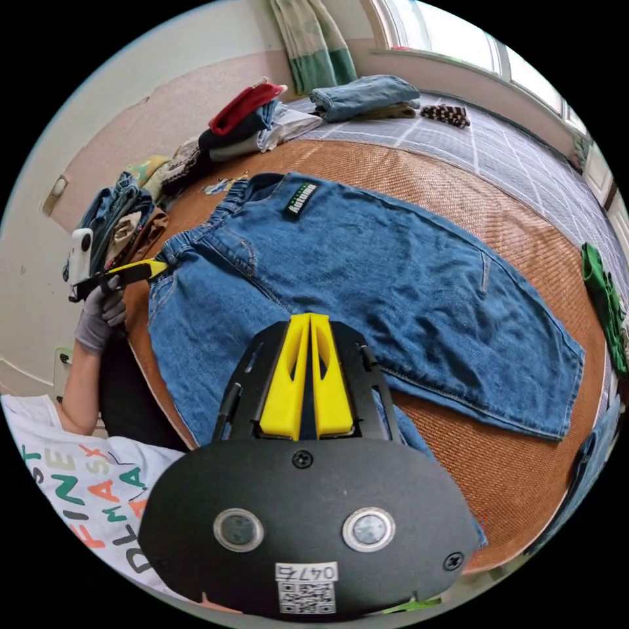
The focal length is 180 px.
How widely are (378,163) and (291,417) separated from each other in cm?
40.3

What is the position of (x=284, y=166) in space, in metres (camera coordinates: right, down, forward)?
(-0.069, -0.327, 0.309)

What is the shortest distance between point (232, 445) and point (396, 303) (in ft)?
0.56

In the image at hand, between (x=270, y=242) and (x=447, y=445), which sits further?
(x=270, y=242)

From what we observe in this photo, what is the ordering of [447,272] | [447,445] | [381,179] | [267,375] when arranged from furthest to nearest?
[381,179]
[447,272]
[447,445]
[267,375]

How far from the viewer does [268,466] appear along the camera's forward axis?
0.139ft

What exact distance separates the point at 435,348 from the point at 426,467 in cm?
13.8

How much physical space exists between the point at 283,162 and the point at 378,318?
1.324 ft

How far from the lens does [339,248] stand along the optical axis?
0.20 metres

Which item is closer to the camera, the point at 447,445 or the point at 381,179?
the point at 447,445

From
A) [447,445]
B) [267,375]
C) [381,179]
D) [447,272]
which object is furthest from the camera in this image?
[381,179]

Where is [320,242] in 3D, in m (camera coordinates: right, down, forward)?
(0.004, -0.092, 0.207)

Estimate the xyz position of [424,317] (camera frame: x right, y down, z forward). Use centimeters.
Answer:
(10.5, -0.3, 16.1)

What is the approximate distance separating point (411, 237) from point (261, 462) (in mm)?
245

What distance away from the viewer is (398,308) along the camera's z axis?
0.17m

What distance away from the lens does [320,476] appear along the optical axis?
0.04 metres

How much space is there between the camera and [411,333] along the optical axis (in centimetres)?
16.1

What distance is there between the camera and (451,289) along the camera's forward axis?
16.6 cm

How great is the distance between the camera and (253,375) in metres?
0.08

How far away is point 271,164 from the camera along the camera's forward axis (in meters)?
0.33

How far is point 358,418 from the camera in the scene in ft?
0.20

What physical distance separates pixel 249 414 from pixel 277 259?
18.0 cm
